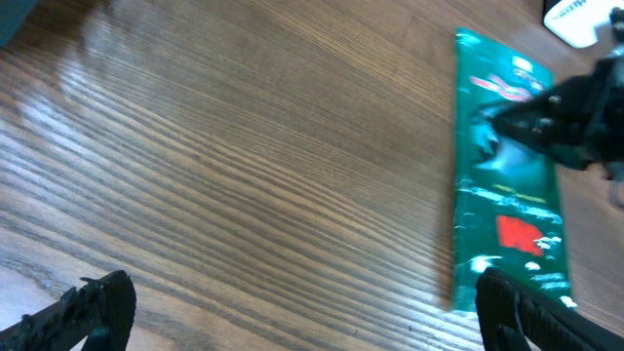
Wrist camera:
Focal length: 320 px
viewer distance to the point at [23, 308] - 16.7 cm
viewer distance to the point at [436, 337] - 25.5 cm
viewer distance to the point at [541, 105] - 28.3 cm
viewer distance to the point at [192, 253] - 20.3 cm
